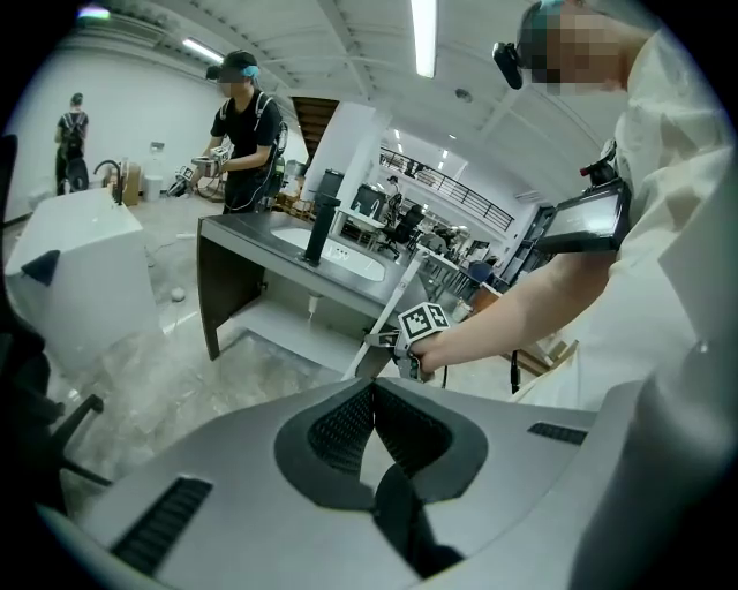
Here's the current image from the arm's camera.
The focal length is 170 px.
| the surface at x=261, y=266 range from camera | 91 centimeters |
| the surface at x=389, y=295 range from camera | 50 centimeters |
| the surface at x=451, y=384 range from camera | 138 centimeters |
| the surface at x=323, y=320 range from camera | 106 centimeters |
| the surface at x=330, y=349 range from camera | 93 centimeters |
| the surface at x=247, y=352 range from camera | 87 centimeters |
